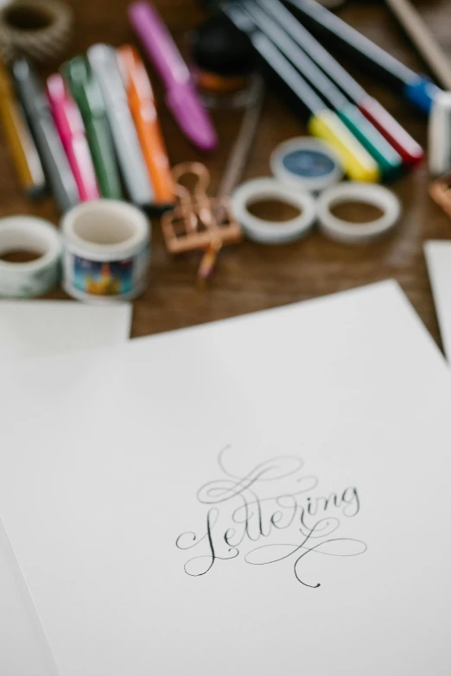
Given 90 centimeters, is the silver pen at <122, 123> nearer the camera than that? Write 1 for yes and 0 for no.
1
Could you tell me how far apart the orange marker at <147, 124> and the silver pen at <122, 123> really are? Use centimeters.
About 1.4 centimeters, straight-line.
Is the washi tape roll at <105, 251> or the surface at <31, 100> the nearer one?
the washi tape roll at <105, 251>
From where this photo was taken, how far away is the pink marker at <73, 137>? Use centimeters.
Depth: 64.4 centimeters.
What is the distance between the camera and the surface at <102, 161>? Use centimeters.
The surface at <102, 161> sits about 64.0 centimeters away.
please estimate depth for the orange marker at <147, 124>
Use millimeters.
About 659 millimeters from the camera.
